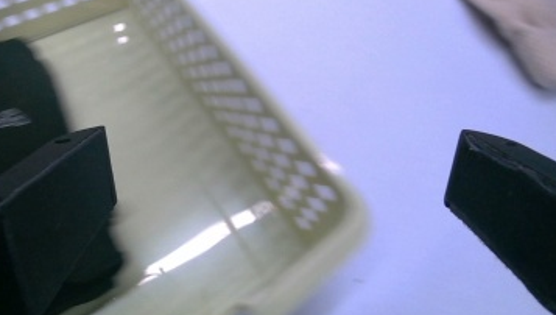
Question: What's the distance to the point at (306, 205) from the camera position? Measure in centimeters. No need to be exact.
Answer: 19 centimeters

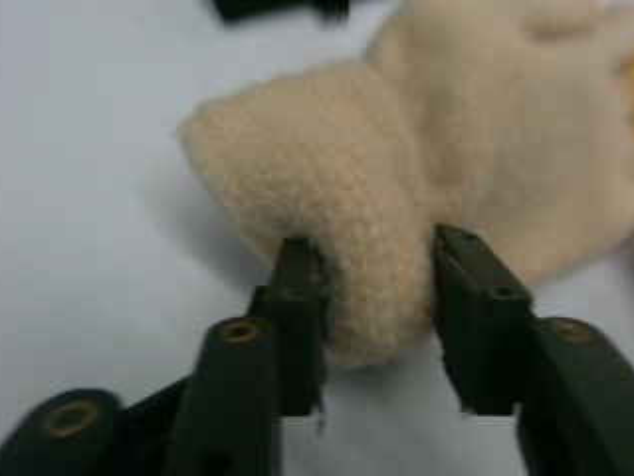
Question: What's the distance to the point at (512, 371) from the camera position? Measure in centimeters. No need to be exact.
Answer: 7 centimeters

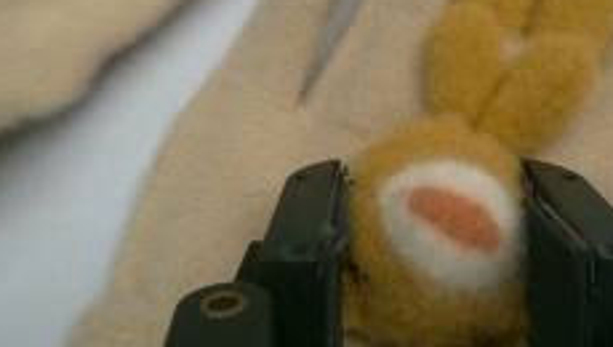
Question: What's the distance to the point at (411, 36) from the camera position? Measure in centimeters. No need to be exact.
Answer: 13 centimeters

